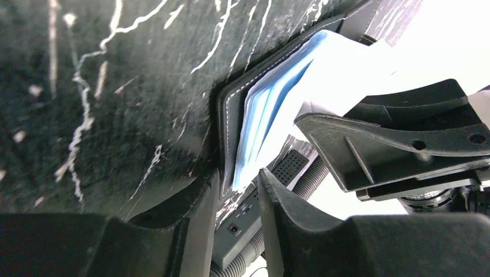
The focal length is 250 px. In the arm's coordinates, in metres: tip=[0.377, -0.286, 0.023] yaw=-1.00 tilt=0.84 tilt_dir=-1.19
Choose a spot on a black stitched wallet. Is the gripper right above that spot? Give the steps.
Black stitched wallet: at (349, 23)
Spot straight below the gripper: (236, 170)
Offset right in the picture: about 0.114 m
Offset up in the picture: about 0.040 m
Picture right, in the arm's axes = (cos(yaw), sin(yaw)) = (cos(-1.00), sin(-1.00)) = (0.540, -0.841)
Picture up, in the arm's axes = (-sin(yaw), cos(yaw)) = (0.841, 0.540)
Move = offset right * picture right + offset up * picture up = 0.114 * (0.540, -0.841) + 0.040 * (0.841, 0.540) = (0.095, -0.074) m
New position = tip + move = (0.377, -0.286) + (0.095, -0.074) = (0.472, -0.360) m
Distance to move = sqrt(0.095^2 + (-0.074)^2) = 0.120 m
Lined up (within 0.02 m)? 0.120 >= 0.02, so no
